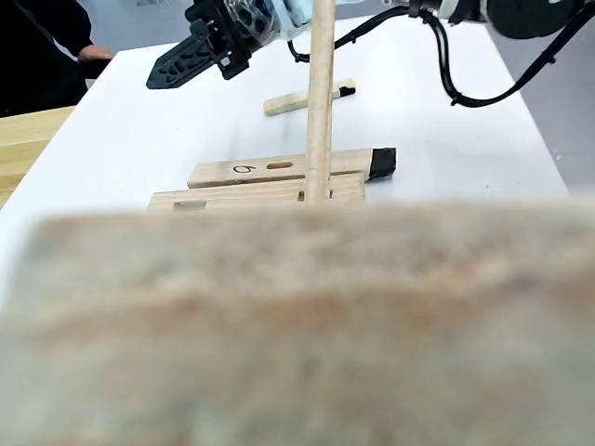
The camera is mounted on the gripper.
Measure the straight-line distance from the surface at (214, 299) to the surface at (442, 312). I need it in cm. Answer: approx. 6.7 cm
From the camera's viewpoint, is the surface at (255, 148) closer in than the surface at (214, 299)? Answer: no
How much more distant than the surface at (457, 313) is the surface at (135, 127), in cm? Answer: approx. 35.5 cm
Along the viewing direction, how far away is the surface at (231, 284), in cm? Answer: approx. 9.0 cm
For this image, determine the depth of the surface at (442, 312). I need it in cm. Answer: approx. 7.8 cm
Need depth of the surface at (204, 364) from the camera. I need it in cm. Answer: approx. 7.1 cm
